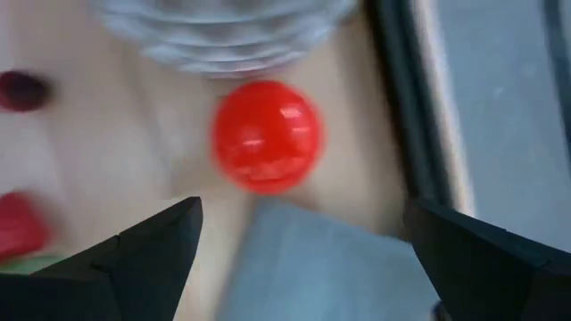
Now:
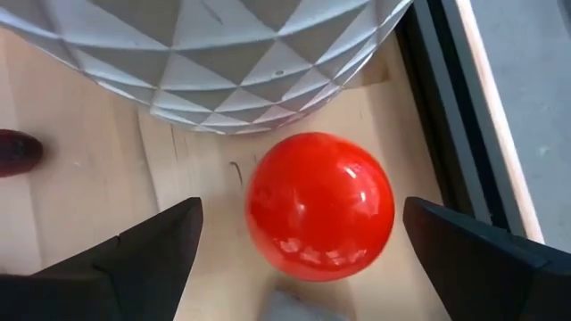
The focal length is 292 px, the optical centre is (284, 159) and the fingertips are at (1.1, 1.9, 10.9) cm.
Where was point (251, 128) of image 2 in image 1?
[229, 74]
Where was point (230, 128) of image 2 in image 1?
[212, 73]
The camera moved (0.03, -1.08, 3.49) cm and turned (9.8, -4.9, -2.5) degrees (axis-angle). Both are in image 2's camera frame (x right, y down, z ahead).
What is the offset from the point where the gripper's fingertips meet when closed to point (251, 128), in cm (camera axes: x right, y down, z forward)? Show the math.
Match in image 1: (229, 74)
Lens distortion: too large to triangulate
Depth ≈ 11.5 cm
Right of the camera = (x - centre x) × depth / focal length = (251 - 284) × 11.5 / 292 = -1.3 cm
Down from the camera = (y - centre y) × depth / focal length = (128 - 159) × 11.5 / 292 = -1.2 cm
Offset = (right, down, depth) - fingertips = (-1.3, -1.2, 11.5) - (1.1, 1.9, 10.9) = (-2.4, -3.1, 0.6) cm
Would the fingertips close on that exact spot? no
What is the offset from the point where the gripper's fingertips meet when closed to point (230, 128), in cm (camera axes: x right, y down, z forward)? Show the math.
Match in image 1: (212, 73)
Lens distortion: small
Corrected for the turn = (212, 73) rotated by (-9.8, 4.9, 2.5) degrees = (243, 124)
Disparity in x = 243 - 230 = 13 px
Pixels from centre = 243 - 284 = -41 px
Depth = (focal length × move right - pixels from centre × move ahead) / disparity = (292 × 0.03 - (-41) × 3.49) / 13 = (8.76 - (-143.09)) / 13 = 151.85 / 13 = 11.7 cm
Right of the camera = (x - centre x) × depth / focal length = (230 - 284) × 11.7 / 292 = -2.2 cm
Down from the camera = (y - centre y) × depth / focal length = (128 - 159) × 11.7 / 292 = -1.2 cm
Offset = (right, down, depth) - fingertips = (-2.2, -1.2, 11.7) - (1.1, 1.9, 10.9) = (-3.3, -3.1, 0.8) cm
Would the fingertips close on that exact spot? no
